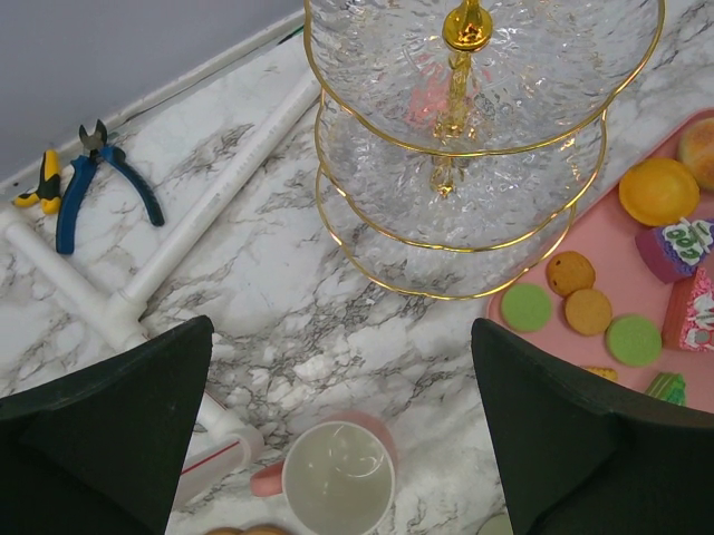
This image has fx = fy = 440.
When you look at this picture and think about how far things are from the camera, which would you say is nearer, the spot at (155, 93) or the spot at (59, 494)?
The spot at (59, 494)
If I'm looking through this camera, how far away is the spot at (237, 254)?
45.5cm
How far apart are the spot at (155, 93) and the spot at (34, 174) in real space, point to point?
17.6cm
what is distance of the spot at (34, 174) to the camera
51.2cm
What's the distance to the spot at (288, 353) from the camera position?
43.1cm
